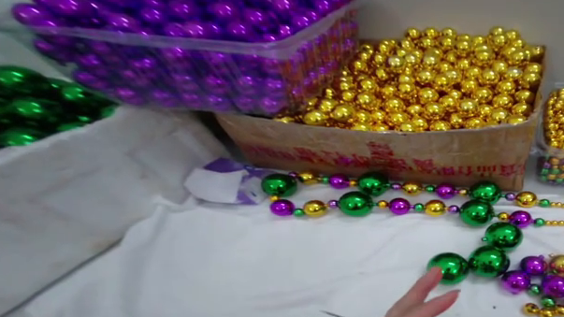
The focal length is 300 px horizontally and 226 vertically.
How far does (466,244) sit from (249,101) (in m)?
0.412

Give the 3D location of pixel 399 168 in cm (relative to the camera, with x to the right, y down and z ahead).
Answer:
(17.9, 1.4, 51.1)

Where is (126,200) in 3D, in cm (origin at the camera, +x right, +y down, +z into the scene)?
(-21.5, 9.5, 64.2)

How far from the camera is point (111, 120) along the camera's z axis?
0.632m

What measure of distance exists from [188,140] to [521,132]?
22.58 inches

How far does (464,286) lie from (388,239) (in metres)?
0.155

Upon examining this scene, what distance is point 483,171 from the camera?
41.6 cm

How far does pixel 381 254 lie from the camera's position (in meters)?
0.422

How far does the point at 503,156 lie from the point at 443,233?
0.188m

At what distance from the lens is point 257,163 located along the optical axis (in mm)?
726

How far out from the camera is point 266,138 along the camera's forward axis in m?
0.604

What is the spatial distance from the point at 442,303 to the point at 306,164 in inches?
19.05

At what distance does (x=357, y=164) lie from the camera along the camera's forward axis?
55.3 cm

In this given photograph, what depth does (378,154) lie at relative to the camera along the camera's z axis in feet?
1.546

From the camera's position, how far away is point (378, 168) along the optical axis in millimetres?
540

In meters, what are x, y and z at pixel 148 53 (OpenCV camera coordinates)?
(-0.130, -0.155, 0.514)

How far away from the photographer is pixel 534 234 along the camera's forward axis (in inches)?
13.45

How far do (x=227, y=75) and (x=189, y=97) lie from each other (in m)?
0.092
